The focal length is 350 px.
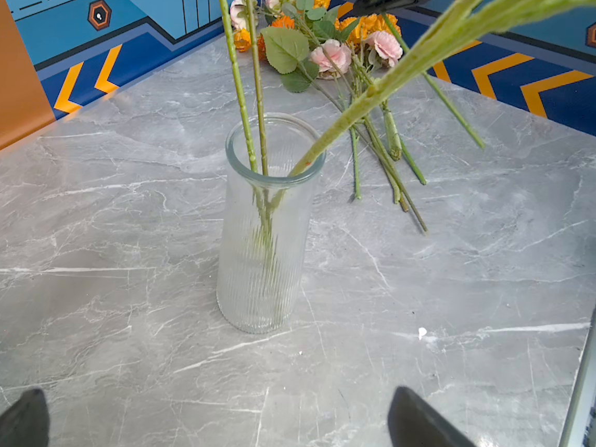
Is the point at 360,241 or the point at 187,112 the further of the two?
the point at 187,112

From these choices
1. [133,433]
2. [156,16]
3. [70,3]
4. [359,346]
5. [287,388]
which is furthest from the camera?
[156,16]

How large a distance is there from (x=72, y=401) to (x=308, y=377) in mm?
223

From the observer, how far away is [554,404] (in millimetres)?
384

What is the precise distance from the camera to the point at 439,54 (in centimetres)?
11.9

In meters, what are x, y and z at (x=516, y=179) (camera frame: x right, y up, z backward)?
(0.292, 0.059, -0.568)

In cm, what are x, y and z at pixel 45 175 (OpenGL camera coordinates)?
(-36.6, 6.5, -44.0)

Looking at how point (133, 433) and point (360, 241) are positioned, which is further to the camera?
point (360, 241)

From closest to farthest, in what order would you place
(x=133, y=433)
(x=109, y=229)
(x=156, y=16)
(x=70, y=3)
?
(x=133, y=433), (x=109, y=229), (x=70, y=3), (x=156, y=16)

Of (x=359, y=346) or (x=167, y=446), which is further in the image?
(x=359, y=346)

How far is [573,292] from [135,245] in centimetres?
49.6

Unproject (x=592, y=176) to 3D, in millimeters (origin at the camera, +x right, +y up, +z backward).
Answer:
(396, 64, -593)

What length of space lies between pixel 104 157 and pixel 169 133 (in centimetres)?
10.8

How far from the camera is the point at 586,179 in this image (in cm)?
58.7

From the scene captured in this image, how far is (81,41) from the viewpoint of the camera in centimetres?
51.7

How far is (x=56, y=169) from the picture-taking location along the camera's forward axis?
0.45 meters

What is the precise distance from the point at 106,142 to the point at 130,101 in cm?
10.9

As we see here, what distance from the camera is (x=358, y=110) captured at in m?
0.16

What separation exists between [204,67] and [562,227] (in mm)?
596

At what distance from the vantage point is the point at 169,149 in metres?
0.51

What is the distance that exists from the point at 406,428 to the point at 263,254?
0.607ft

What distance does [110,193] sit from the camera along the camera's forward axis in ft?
1.44

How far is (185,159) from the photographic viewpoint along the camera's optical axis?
0.50 m
